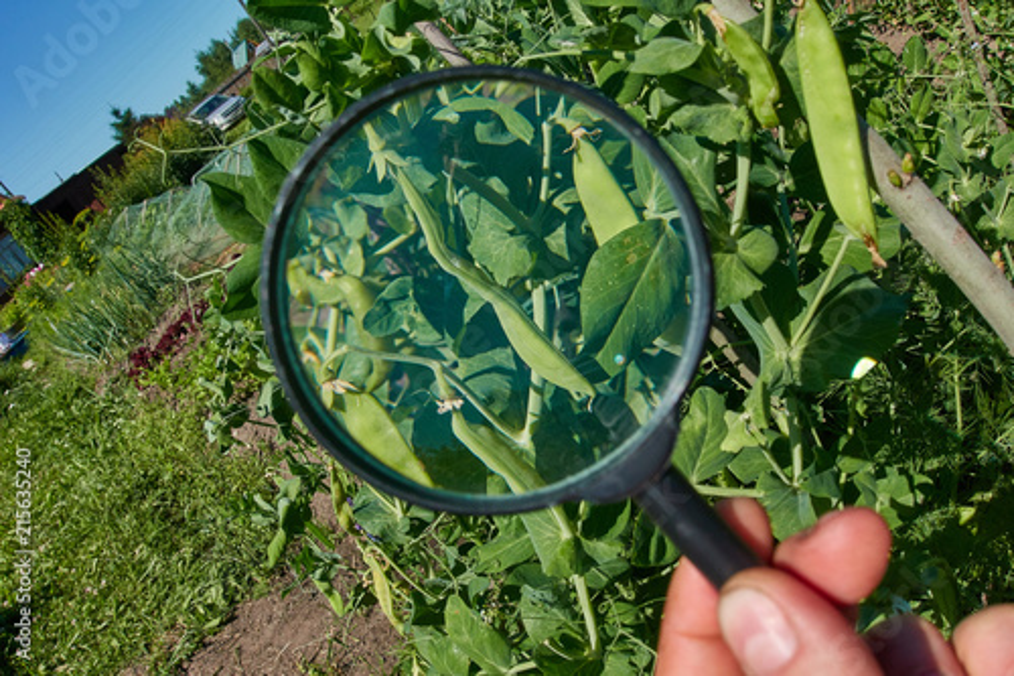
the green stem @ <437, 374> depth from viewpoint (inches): 9.7
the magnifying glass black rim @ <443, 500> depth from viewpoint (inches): 8.5
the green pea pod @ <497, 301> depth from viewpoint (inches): 9.9
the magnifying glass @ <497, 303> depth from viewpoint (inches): 9.9
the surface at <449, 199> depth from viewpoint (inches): 10.6
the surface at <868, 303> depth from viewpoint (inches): 11.6
